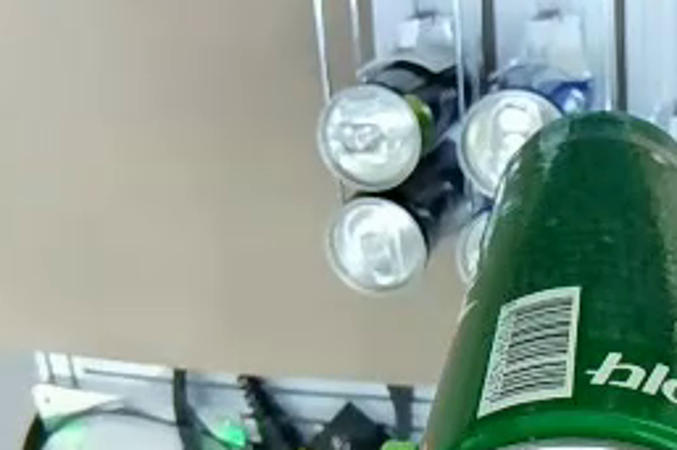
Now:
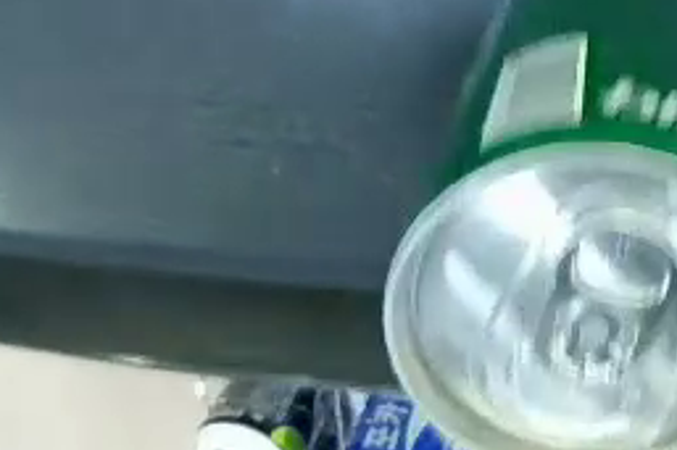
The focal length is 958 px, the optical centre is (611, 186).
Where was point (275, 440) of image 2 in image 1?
[403, 101]
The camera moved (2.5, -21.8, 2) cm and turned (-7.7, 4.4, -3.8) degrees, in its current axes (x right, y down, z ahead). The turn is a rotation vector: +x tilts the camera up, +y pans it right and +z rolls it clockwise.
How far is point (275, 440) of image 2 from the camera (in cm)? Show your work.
Match in image 1: (403, 101)
Lens distortion: too large to triangulate
Depth ≈ 40.0 cm
